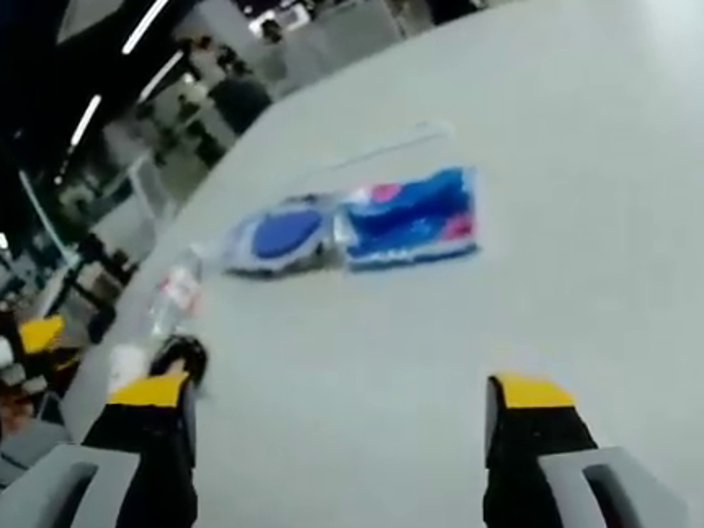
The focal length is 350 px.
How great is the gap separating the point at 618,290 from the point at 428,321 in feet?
0.45

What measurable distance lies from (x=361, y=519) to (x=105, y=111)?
528.6cm

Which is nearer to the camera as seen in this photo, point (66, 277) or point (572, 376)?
point (572, 376)

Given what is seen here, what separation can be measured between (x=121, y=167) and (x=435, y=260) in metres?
5.16

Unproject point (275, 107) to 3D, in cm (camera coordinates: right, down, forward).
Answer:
(-26.2, -53.6, 108.2)

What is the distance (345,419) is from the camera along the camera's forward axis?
0.754 feet

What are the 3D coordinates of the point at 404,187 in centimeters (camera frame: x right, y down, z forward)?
(5.7, -8.2, 36.3)

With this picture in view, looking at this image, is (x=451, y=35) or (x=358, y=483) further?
(x=451, y=35)

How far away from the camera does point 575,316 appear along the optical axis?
185 mm

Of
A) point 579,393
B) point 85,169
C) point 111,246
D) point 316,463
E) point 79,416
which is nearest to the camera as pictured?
point 579,393

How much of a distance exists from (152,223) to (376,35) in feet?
4.13

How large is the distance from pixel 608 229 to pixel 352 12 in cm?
107.0

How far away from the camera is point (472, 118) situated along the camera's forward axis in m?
0.39

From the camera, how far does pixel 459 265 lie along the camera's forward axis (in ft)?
0.87

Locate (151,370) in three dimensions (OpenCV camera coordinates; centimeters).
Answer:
(-25.6, 14.5, 38.0)

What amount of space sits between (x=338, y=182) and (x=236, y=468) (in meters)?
0.37

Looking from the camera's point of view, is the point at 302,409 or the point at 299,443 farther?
the point at 302,409

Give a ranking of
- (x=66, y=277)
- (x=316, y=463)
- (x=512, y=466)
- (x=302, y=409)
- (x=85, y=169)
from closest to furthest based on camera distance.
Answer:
1. (x=512, y=466)
2. (x=316, y=463)
3. (x=302, y=409)
4. (x=66, y=277)
5. (x=85, y=169)

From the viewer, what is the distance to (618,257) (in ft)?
0.61

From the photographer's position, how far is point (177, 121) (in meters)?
4.06

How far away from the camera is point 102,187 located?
3908 mm

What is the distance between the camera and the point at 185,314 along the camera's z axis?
1.494ft

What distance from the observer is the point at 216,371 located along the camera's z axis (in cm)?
33.7
